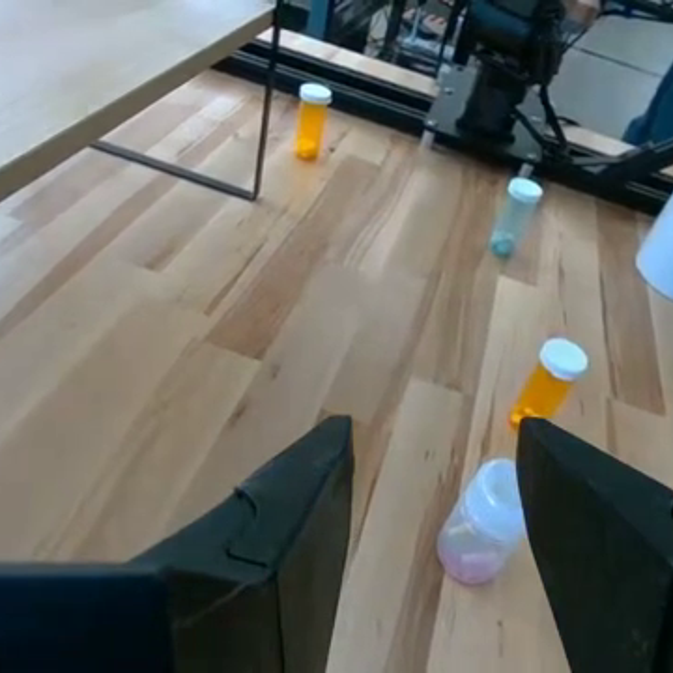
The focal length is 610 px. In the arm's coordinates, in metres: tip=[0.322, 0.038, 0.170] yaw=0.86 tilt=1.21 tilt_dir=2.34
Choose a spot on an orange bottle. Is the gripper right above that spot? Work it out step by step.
Orange bottle: at (559, 371)
Where the gripper would land: below the image
Offset right in the image ≈ 0.113 m
Offset up in the image ≈ 0.171 m
Image right, in the arm's axes = (cos(yaw), sin(yaw)) = (cos(0.86), sin(0.86)) = (0.652, 0.758)
Image up, in the arm's axes = (-sin(yaw), cos(yaw)) = (-0.758, 0.652)
Move = offset right × image right + offset up × image up = 0.113 × (0.652, 0.758) + 0.171 × (-0.758, 0.652) = (-0.056, 0.197) m
Goal = tip + move = (0.322, 0.038) + (-0.056, 0.197) = (0.266, 0.235) m
Length of the move = √((-0.056)² + 0.197²) = 0.205 m
Lined up (within 0.02 m)? 0.205 ≥ 0.02, so no
